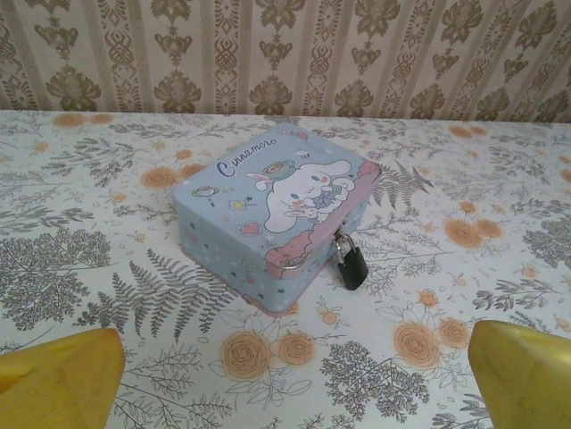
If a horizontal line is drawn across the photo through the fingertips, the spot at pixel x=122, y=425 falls below it.
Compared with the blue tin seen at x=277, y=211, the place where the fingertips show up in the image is lower.
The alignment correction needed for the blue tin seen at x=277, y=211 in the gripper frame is 1.2 centimetres left and 5.2 centimetres down.
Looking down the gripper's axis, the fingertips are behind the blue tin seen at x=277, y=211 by 19.4 centimetres.
